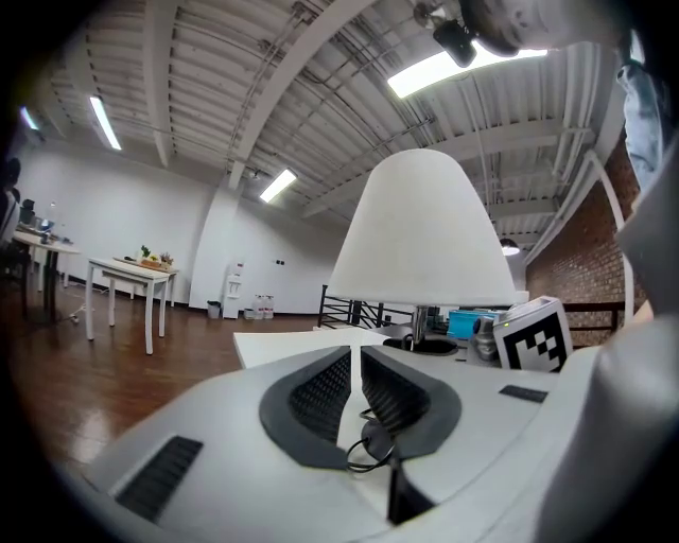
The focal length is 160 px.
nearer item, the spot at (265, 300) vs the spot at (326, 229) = The spot at (265, 300).
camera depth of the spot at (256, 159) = 217 cm.
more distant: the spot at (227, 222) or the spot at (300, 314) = The spot at (300, 314).
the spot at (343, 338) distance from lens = 57 cm.
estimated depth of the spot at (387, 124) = 148 cm.
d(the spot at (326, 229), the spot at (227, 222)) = 244 cm.
